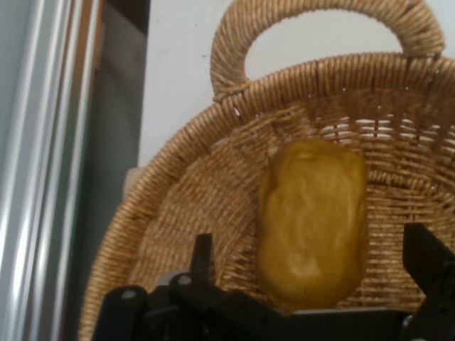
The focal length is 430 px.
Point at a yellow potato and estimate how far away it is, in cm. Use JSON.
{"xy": [311, 256], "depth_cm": 21.0}
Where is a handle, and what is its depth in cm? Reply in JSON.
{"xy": [409, 18], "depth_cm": 17.7}
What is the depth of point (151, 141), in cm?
34.9
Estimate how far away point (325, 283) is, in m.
0.207
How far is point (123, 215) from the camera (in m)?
0.229
